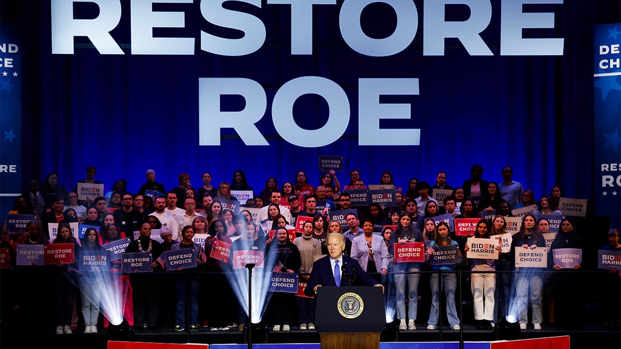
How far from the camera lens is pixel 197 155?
2622 cm

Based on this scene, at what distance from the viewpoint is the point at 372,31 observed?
86.6 ft

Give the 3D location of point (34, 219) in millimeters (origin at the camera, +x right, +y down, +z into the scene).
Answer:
(-3441, 569, 18828)

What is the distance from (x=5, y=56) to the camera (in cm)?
2530

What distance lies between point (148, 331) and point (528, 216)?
4783 millimetres

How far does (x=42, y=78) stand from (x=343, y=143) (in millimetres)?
5290

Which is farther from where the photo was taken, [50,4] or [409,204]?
[50,4]

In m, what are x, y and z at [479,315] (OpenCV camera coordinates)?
(1.98, 1.66, 17.70)

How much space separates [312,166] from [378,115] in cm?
144

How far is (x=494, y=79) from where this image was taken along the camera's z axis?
2619cm

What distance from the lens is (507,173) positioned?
74.8ft

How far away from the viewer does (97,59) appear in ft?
85.4

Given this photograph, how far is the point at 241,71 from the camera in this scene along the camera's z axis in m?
26.3

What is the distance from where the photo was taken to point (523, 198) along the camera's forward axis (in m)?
20.9

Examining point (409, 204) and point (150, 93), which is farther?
point (150, 93)

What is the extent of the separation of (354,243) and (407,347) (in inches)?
125

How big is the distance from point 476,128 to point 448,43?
1562 mm

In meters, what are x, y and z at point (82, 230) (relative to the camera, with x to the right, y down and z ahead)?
(-2.95, 0.73, 19.48)

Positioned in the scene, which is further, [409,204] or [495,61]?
[495,61]

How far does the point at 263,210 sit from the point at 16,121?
693 centimetres

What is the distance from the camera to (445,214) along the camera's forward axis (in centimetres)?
1942
